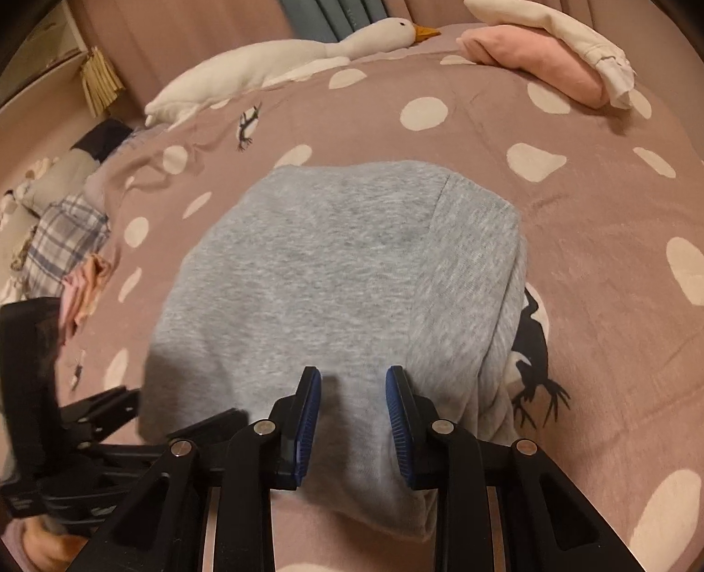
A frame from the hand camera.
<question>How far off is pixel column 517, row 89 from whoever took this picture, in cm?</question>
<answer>Approx. 26.6 cm.</answer>
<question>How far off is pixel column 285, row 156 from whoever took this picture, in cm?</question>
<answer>Approx. 38.8 cm.</answer>
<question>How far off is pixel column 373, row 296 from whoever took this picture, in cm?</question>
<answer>Approx. 14.0 cm.</answer>
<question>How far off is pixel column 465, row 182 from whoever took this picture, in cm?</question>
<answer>Approx. 13.3 cm.</answer>
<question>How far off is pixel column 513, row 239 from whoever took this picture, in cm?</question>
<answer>Approx. 11.2 cm.</answer>
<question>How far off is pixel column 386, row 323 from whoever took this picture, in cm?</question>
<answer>Approx. 13.1 cm.</answer>
